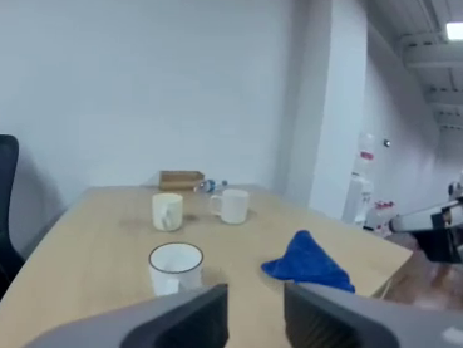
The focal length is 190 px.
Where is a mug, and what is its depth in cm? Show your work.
Location: (230, 205)
Edge pixels: (209, 204), (248, 208)
Size in the image = √((248 − 209)² + (208 − 204)²) = 39 px
Real size ≈ 13.2 cm
Distance from the camera = focal length × real size / size in the image = 190 × 13.2 / 39 = 64.3 cm
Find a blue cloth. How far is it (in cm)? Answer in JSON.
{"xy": [305, 263], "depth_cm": 36.2}
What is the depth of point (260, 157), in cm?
125.5
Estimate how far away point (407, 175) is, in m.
2.877
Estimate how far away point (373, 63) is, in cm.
175.1
